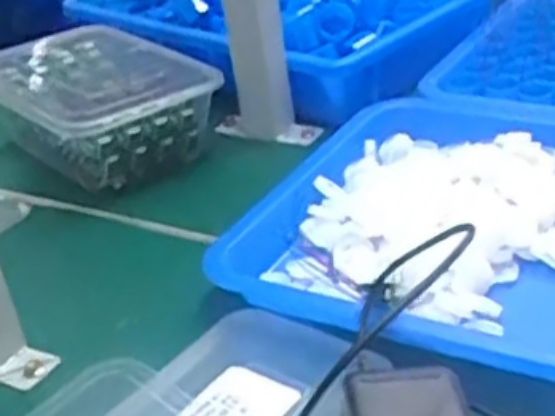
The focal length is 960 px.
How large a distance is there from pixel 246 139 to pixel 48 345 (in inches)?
10.89

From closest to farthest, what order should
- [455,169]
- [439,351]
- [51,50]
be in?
1. [439,351]
2. [455,169]
3. [51,50]

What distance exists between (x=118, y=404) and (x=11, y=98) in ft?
1.061

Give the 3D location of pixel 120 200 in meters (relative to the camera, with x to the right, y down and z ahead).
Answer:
(-0.123, -0.006, 0.770)

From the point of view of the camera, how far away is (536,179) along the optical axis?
0.626m

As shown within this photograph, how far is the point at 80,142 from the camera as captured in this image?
2.301 feet

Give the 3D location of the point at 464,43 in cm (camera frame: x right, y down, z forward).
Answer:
(15.1, -13.3, 77.2)

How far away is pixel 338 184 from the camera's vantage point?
2.197 feet

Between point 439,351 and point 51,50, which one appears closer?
point 439,351

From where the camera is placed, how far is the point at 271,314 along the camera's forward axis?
560 mm

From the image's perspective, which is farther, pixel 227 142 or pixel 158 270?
pixel 227 142

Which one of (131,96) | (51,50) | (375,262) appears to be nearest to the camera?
(375,262)

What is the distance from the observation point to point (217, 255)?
0.568 meters

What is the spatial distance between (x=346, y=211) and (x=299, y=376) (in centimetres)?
13.9

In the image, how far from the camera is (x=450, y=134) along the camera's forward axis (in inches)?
28.00

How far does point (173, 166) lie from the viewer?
77.8 cm

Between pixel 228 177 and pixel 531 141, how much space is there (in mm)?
241

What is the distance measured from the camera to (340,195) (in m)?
0.648

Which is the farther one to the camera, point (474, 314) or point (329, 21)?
point (329, 21)

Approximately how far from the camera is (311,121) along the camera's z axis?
2.584 ft

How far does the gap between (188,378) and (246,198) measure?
8.96 inches

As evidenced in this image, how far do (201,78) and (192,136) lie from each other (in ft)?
0.163

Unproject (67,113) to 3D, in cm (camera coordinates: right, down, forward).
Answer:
(-15.2, -6.8, 71.6)
